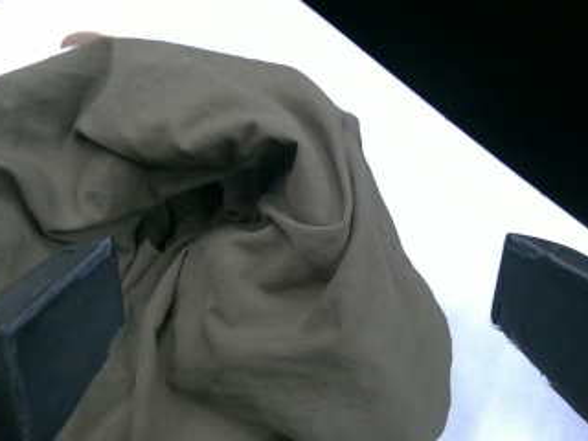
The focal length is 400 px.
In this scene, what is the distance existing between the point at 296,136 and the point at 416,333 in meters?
0.092

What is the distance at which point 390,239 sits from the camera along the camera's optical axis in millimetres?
199

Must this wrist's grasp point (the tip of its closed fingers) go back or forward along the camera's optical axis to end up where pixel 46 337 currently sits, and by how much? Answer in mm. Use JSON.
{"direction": "back", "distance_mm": 54}

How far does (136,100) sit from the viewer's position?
0.506 ft

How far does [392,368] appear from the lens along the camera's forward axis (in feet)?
0.441

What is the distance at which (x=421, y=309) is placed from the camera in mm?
173

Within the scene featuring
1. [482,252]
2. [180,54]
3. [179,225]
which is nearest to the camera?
[180,54]

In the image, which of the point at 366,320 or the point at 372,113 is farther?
the point at 372,113

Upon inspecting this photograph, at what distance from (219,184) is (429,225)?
207 millimetres

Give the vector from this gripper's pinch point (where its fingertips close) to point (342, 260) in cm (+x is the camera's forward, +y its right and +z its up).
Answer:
(2.4, 1.2, -0.6)

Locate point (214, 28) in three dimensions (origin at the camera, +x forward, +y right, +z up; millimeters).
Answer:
(392, -80, 191)

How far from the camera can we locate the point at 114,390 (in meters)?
0.149

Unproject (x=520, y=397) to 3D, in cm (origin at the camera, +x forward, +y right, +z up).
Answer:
(28.0, 15.6, -12.2)

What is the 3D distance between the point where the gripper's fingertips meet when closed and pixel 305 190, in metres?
0.035

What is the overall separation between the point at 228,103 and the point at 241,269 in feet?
0.211

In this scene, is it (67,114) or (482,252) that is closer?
(67,114)

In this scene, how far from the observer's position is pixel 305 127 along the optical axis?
162 mm

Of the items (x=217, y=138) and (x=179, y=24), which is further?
(x=179, y=24)

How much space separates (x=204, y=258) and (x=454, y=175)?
12.02 inches

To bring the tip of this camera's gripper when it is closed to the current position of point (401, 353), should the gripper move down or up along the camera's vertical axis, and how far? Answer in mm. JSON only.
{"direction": "down", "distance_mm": 40}

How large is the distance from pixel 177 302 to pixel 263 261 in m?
0.044

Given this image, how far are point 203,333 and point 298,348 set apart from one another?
0.041m

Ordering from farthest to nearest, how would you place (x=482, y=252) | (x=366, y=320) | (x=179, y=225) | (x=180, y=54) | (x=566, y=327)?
(x=482, y=252) > (x=179, y=225) > (x=180, y=54) > (x=366, y=320) > (x=566, y=327)

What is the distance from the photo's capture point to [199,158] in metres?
0.156

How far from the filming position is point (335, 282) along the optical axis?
5.34 inches

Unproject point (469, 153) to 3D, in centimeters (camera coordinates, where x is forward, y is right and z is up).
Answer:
(42.2, 18.2, 7.0)

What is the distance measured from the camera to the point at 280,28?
0.433 meters
